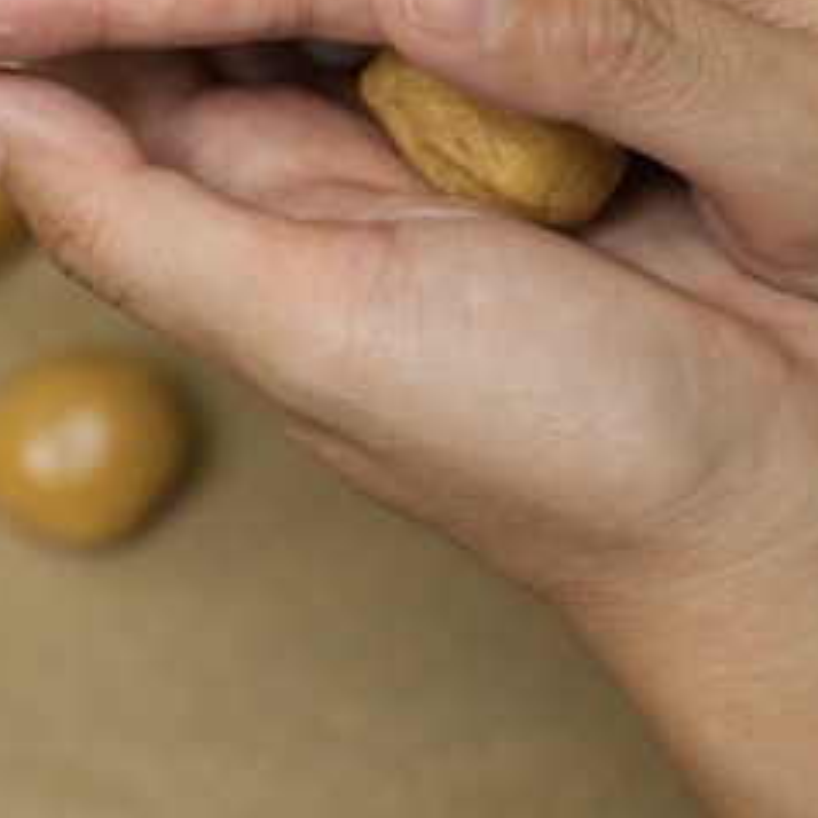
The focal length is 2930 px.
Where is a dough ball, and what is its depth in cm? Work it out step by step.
Pixel: (489, 146)
Edge pixels: (362, 91), (610, 197)
Span in pixels = sqrt((610 - 362)**2 + (197 - 91)**2) = 270 px
Actual span ~ 3.6 cm
Distance from the camera = focal length * actual span / span in pixels = 2930 * 3.6 / 270 = 39.1 cm
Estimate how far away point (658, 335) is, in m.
0.368
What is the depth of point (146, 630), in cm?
48.1
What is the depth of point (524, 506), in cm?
37.3
